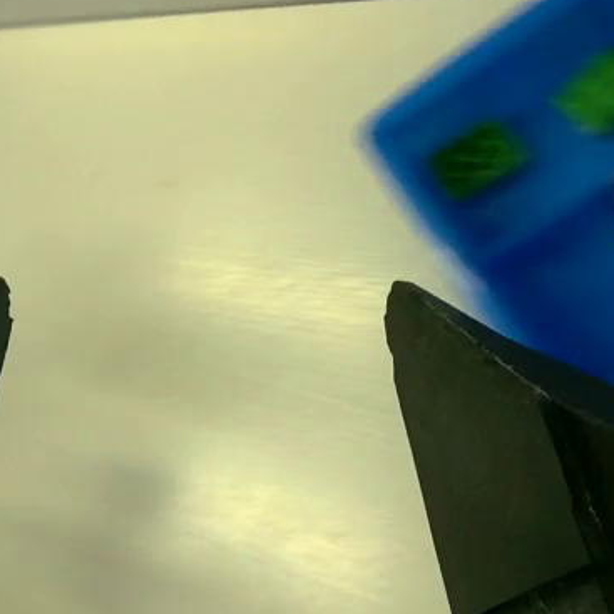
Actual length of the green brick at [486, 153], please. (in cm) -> close to 5 cm
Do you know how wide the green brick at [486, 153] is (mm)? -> roughly 32 mm
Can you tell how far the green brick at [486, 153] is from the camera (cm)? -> Its depth is about 38 cm.
